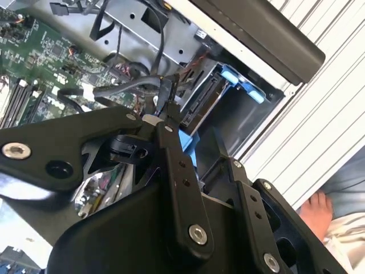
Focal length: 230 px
> Next: depth of the spot at (309, 193) minus depth of the spot at (342, 58). A rough figure will do.
4 inches
> How far away from the viewer does the spot at (181, 52) sit? A rough figure will do.
10 inches
> Not the pixel distance, the real one: how far is the spot at (18, 239) from the spot at (232, 150)? A rough figure will do.
8 inches
> What's the range from the camera to the spot at (232, 150)? A rough figure will do.
10 inches
